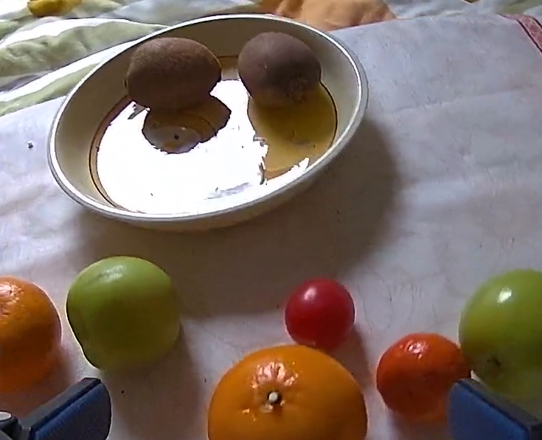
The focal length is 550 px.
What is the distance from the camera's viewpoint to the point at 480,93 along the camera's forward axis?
1.173ft

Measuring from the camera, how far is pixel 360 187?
31.5 centimetres

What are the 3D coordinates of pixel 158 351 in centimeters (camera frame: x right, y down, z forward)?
(-5.1, 5.9, 24.1)

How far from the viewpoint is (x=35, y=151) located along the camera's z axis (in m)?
0.381

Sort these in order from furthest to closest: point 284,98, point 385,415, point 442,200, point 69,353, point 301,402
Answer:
point 284,98 → point 442,200 → point 69,353 → point 385,415 → point 301,402

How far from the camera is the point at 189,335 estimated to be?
26.7 centimetres

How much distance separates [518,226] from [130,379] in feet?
0.722

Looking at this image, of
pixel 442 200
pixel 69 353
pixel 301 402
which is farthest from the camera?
pixel 442 200

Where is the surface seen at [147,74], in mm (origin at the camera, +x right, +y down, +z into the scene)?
(-81, -97, 350)

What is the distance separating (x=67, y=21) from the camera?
868 mm

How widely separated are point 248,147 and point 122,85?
11.9cm

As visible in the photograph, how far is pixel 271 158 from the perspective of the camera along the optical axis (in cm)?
33.0

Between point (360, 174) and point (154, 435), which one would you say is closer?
point (154, 435)

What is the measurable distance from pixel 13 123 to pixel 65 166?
134mm

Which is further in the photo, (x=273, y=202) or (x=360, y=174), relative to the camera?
(x=360, y=174)

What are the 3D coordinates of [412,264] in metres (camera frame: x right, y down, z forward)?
(0.073, 0.023, 0.276)

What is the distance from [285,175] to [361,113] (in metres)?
0.056

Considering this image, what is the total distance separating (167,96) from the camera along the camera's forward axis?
354 mm

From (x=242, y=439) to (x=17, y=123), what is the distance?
0.336m

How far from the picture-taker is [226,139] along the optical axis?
0.347 metres

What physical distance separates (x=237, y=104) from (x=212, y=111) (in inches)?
0.70

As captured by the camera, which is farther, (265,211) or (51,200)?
(51,200)

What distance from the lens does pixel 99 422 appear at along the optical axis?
0.390ft
